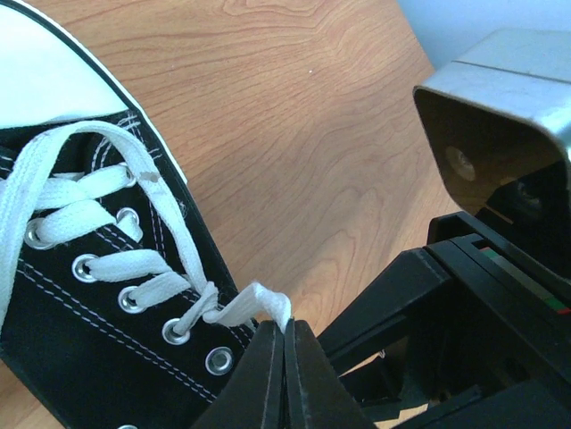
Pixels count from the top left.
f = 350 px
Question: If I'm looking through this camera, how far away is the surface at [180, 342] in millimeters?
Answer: about 114 mm

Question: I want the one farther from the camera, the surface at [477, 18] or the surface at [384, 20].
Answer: the surface at [477, 18]

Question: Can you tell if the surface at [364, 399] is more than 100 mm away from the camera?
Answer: yes

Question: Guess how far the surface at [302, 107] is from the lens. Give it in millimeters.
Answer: about 264 mm

